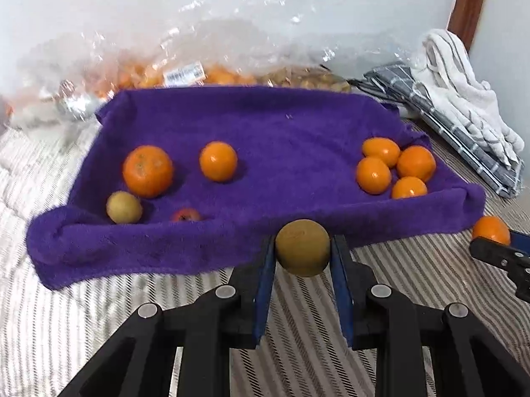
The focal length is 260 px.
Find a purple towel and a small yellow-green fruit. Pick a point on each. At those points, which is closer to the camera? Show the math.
Purple towel: pixel (289, 133), depth ≈ 28.9 cm
Small yellow-green fruit: pixel (303, 253), depth ≈ 11.0 cm
Compare the depths: 11.0 < 28.9
Closer: small yellow-green fruit
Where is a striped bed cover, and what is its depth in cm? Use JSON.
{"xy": [306, 369], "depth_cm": 11.2}
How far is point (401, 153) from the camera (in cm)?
25.8
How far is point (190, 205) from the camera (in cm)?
18.0
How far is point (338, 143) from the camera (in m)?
0.286
